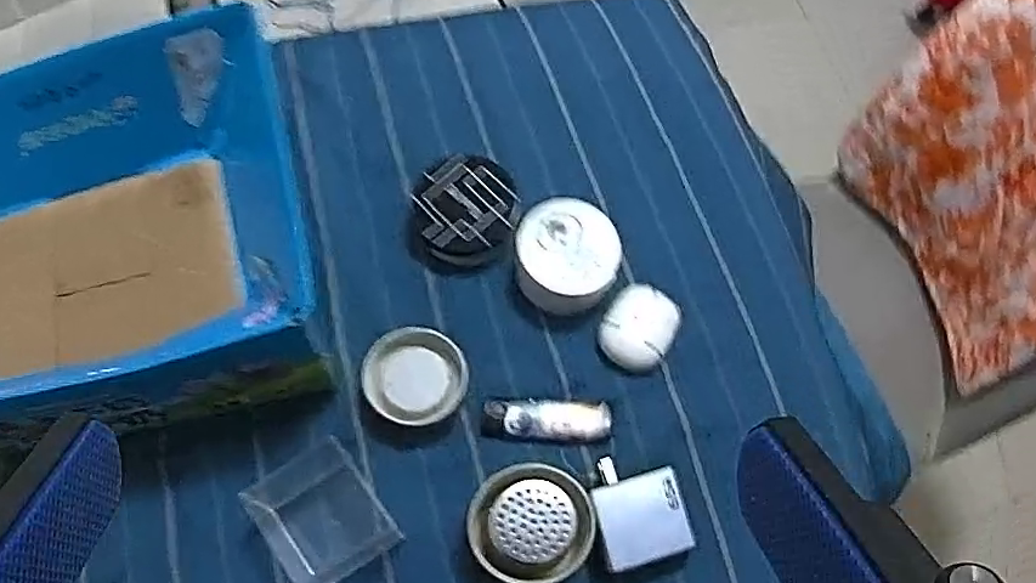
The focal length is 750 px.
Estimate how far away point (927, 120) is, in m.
0.69
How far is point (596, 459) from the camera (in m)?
0.42
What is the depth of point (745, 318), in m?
0.46
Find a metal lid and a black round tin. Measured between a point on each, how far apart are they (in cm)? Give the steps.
Metal lid: at (413, 374), depth ~ 44.5 cm
Black round tin: at (464, 210), depth ~ 49.3 cm
Difference in the image plane ~ 10.4 cm
Depth difference = 49.3 - 44.5 = 4.8 cm
Total distance = sqrt(difference in the image plane**2 + depth difference**2) = sqrt(10.4**2 + 4.8**2) = 11.5 cm
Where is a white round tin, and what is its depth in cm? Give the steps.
Pixel: (564, 250)
Edge pixels: (569, 198), (569, 317)
Apparent size = 317 - 198 = 119 px
Physical size ~ 7.6 cm
Distance from the camera = focal length * physical size / apparent size = 750 * 7.6 / 119 = 47.9 cm
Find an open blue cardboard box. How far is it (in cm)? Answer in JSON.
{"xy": [264, 134], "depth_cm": 45.5}
